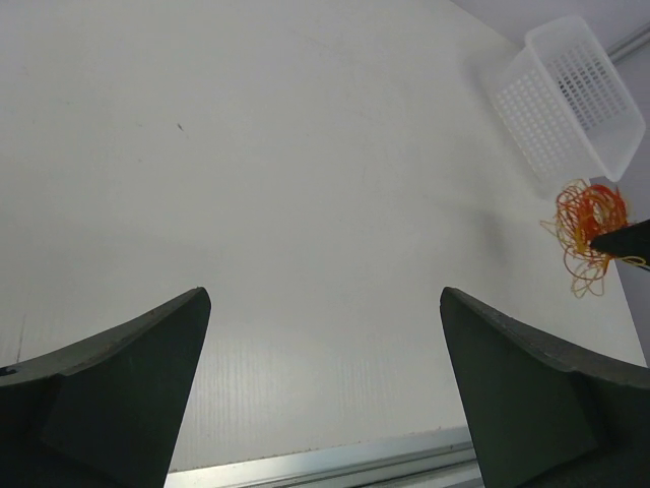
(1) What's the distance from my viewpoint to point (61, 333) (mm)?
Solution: approx. 248 millimetres
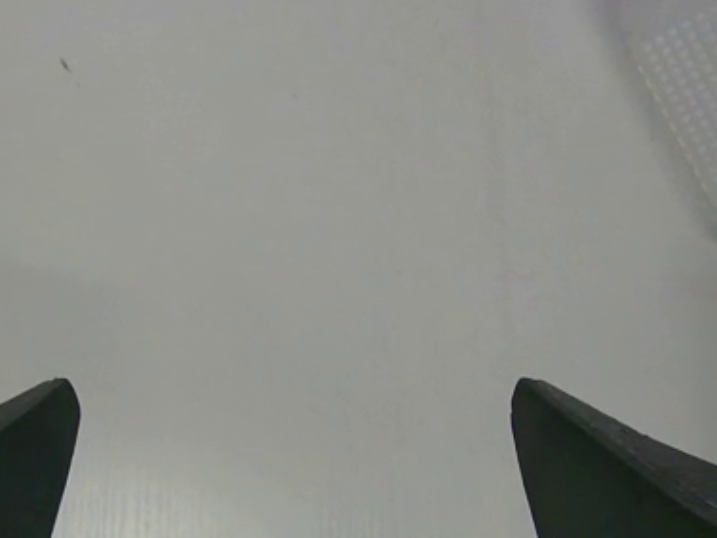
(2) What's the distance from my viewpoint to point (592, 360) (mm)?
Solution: approx. 523 millimetres
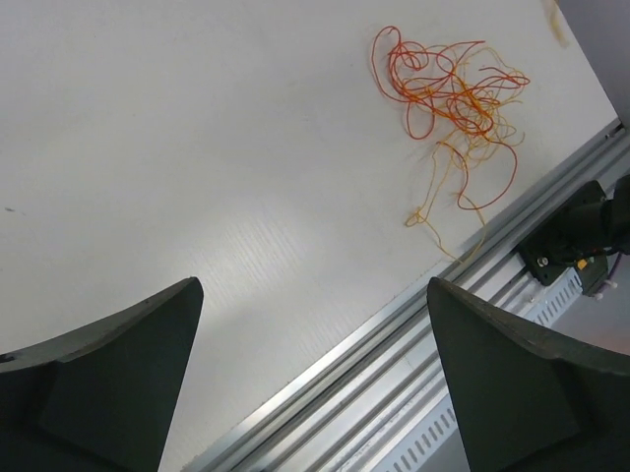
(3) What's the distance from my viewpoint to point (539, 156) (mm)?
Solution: approx. 556 millimetres
